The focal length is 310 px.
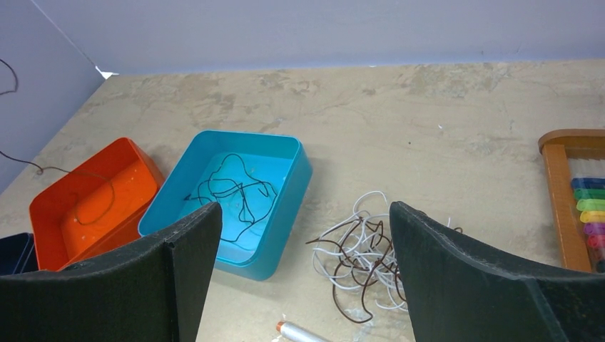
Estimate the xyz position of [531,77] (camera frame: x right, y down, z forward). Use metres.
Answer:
(0.329, -0.145, 0.450)

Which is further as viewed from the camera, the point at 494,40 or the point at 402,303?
the point at 494,40

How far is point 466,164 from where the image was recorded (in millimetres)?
398

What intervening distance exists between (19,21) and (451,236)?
959 millimetres

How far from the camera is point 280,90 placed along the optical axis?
1.921ft

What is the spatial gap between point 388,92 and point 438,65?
97 mm

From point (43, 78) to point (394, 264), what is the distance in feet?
2.878

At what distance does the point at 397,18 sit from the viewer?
19.27 inches

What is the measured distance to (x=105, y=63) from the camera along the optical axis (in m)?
0.798

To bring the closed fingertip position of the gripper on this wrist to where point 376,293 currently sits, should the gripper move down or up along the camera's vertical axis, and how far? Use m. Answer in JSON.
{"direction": "down", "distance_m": 0.113}

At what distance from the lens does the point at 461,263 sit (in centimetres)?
8.0

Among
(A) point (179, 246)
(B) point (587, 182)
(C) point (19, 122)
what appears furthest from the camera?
(C) point (19, 122)

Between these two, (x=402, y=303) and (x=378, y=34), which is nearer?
(x=402, y=303)

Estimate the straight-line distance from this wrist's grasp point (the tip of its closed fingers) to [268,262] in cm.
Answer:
23.5

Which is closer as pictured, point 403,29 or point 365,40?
point 403,29

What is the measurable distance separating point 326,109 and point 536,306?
0.488 metres

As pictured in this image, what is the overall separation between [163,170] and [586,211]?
578mm

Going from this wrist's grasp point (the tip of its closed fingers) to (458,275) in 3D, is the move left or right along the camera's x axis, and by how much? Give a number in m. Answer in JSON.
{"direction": "right", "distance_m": 0.042}

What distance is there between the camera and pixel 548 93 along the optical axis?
42.7 centimetres

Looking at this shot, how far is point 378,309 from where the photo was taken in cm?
32.7

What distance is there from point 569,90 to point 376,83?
10.59 inches

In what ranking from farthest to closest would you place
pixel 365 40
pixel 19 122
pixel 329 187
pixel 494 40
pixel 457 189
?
pixel 19 122, pixel 365 40, pixel 494 40, pixel 329 187, pixel 457 189

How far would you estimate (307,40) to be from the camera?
0.571 meters

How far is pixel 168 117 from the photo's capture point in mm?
629

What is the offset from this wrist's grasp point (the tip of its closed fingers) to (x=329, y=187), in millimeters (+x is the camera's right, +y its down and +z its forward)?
(32, 0, 283)

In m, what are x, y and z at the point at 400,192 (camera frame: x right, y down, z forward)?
(0.119, 0.021, 0.400)

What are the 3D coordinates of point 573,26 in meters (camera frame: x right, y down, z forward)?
(0.371, -0.210, 0.429)
